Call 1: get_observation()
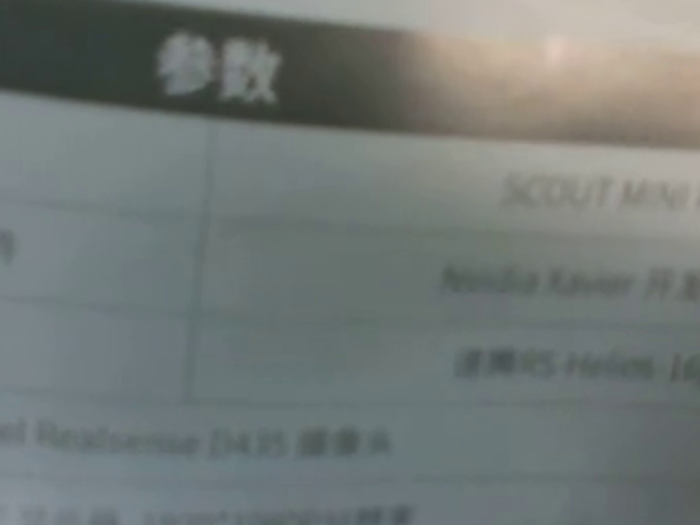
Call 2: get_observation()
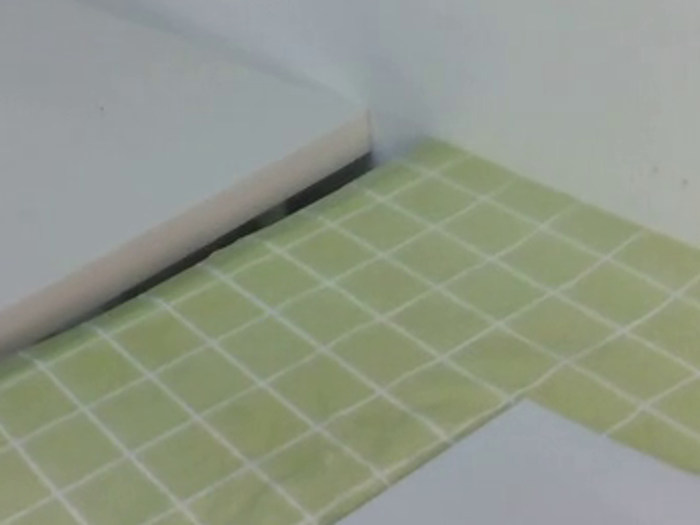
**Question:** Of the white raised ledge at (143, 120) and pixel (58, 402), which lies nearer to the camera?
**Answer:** pixel (58, 402)

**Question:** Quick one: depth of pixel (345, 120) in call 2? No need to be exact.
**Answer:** Depth: 86 cm.

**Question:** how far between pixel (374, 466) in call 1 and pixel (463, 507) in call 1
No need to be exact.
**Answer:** Around 1 cm.

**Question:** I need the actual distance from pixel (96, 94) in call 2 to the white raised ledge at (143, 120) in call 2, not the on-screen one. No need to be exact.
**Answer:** I get 7 cm.

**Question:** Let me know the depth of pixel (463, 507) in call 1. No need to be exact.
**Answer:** It's about 11 cm away.

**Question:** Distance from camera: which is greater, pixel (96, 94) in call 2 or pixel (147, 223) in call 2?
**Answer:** Pixel (96, 94) in call 2 is the farther one.

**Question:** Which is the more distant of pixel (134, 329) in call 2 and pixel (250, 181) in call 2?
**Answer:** Pixel (250, 181) in call 2, I'd say.

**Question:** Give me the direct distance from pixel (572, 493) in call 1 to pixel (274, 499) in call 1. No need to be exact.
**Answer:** Just about 3 cm.

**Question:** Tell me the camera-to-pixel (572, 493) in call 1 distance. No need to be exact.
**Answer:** 11 cm or so.

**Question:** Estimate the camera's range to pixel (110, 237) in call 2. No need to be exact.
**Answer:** 78 cm from the camera.

